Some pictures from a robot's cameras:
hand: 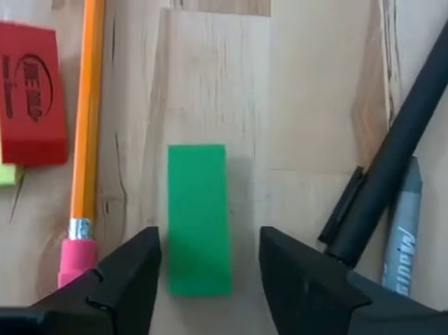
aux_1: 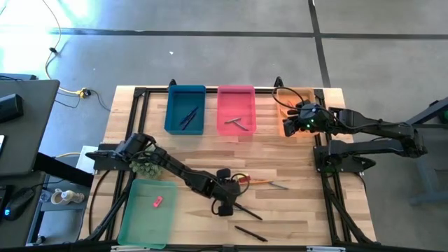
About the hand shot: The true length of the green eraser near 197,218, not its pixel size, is 45 mm.
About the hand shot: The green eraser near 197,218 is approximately 18 mm in width.
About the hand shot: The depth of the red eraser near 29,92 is 106 mm.
